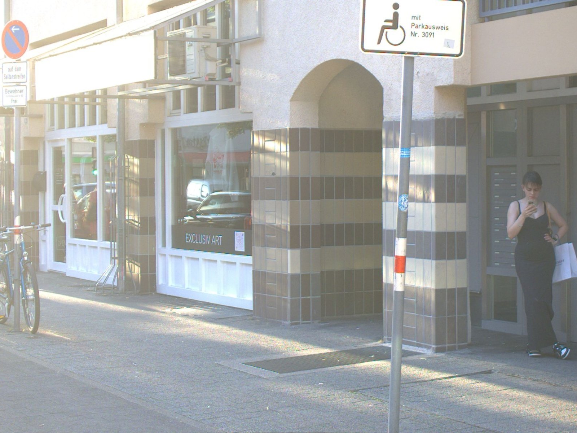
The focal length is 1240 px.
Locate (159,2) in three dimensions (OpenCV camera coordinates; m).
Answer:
(-1.64, -2.71, 15.77)

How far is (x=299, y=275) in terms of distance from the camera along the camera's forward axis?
41.8 feet

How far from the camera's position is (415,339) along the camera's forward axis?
1099 cm

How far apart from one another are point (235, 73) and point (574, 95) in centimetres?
477

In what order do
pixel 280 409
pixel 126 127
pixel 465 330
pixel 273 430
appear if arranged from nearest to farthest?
pixel 273 430 → pixel 280 409 → pixel 465 330 → pixel 126 127

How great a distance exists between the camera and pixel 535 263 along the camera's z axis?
1029cm

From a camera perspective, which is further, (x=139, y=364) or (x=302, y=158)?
(x=302, y=158)

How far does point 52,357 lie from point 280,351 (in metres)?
2.13

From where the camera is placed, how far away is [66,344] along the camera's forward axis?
12.2 meters

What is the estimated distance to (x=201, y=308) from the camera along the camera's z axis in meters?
15.1

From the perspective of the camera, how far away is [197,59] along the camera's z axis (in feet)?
45.4

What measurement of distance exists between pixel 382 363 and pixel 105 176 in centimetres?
885

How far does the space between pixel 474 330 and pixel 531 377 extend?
126 centimetres

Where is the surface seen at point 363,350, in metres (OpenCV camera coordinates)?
(0.69, 1.22, 11.29)

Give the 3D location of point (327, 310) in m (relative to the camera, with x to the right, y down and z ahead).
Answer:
(0.41, 0.98, 12.95)

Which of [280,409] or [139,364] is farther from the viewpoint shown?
[139,364]

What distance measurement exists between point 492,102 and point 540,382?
145 inches

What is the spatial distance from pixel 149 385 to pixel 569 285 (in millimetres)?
3601

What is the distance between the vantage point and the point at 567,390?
9033 mm

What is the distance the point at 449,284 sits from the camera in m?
10.7

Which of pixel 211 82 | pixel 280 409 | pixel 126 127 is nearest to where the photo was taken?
pixel 280 409

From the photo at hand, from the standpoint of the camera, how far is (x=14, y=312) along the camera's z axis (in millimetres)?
13562

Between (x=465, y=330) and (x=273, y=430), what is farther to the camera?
(x=465, y=330)
